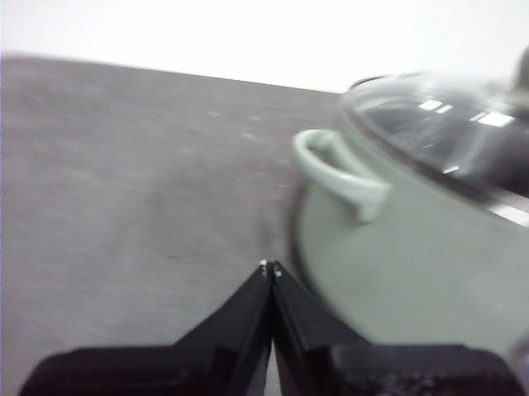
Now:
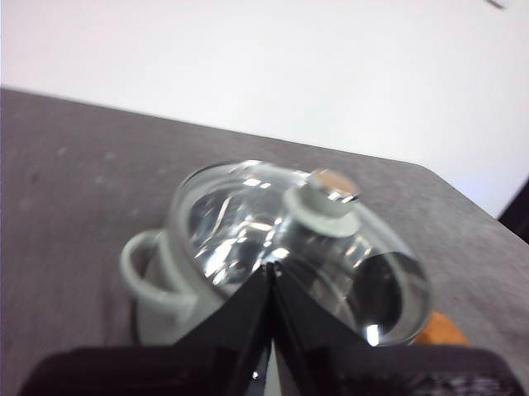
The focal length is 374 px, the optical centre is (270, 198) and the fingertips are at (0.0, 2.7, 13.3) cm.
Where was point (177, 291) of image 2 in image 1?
[364, 178]
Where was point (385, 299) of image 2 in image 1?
out of view
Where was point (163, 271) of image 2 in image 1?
[342, 163]
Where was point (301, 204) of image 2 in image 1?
[518, 86]
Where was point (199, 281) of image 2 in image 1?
[395, 163]
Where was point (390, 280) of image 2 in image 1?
out of view
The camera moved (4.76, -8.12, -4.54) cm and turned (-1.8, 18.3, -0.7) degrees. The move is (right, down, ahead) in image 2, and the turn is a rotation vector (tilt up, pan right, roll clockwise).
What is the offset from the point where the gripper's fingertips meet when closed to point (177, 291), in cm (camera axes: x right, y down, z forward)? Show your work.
Same point in image 1: (364, 178)
Lens distortion: small
With the camera's turn undone = (364, 178) rotated by (1.8, -18.3, 0.7) degrees = (243, 167)
Parallax in y = 167 − 291 = -124 px
Pixels from centre = 167 − 198 = -31 px
Depth = (focal length × move down − pixels from centre × move ahead) / parallax = (374 × (-8.12) − (-31) × (-4.54)) / (-124) = (-3036.88 − 140.74) / (-124) = -3177.62 / (-124) = 25.6 cm
Right of the camera = (x − centre x) × depth / focal length = (177 − 270) × 25.6 / 374 = -6.4 cm
Down from the camera = (y − centre y) × depth / focal length = (291 − 198) × 25.6 / 374 = 6.4 cm
From the fingertips = (right, down, depth) − fingertips = (-6.4, 6.4, 25.6) − (0.0, 2.7, 13.3) = (-6.4, 3.7, 12.3) cm
Between the fingers? no
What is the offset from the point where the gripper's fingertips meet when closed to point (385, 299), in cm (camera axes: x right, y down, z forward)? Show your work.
Same point in image 1: out of view, so can't triangulate
Estimated depth ≈ 36.2 cm
Right of the camera ≈ 11.0 cm
Down from the camera ≈ 9.7 cm
From the fingertips = (right, down, depth) − fingertips = (11.0, 9.7, 36.2) − (0.0, 2.7, 13.3) = (11.0, 7.0, 22.9) cm
Between the fingers? no
